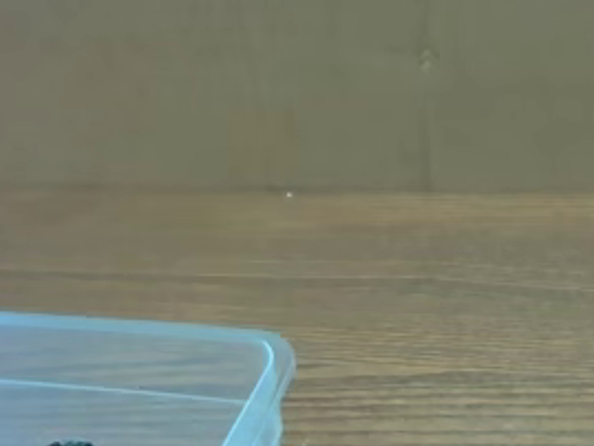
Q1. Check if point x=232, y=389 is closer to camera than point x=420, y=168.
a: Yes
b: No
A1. a

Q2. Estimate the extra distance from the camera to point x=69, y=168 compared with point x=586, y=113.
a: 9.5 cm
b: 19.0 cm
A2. b

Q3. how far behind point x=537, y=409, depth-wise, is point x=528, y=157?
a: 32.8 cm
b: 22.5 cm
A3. b

